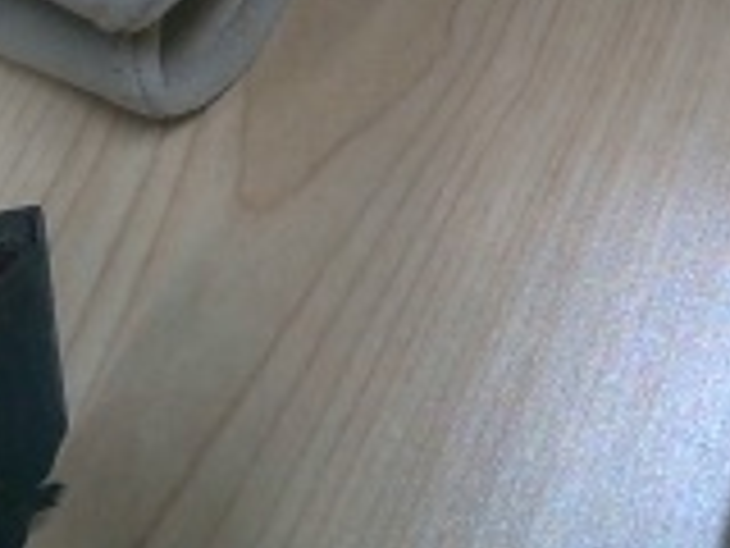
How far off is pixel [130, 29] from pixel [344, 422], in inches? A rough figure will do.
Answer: 2 in
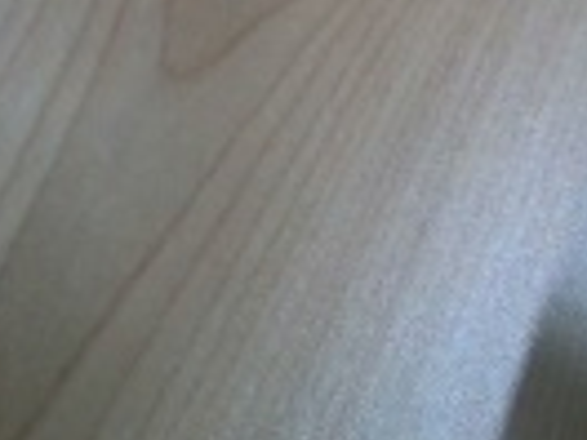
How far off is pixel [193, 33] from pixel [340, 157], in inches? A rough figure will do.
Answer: 1 in
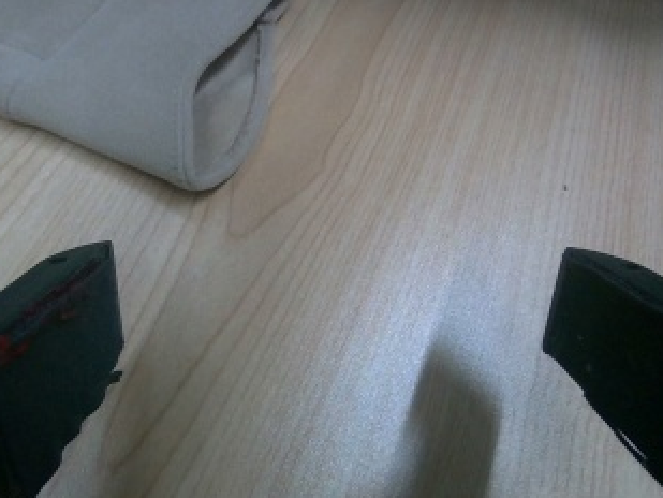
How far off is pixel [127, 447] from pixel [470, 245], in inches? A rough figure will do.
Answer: 4 in
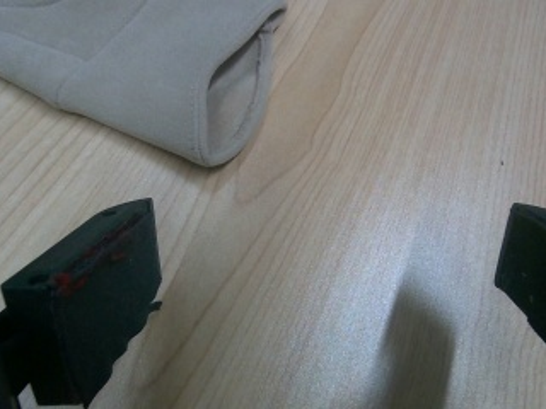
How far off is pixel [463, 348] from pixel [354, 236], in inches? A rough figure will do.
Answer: 2 in
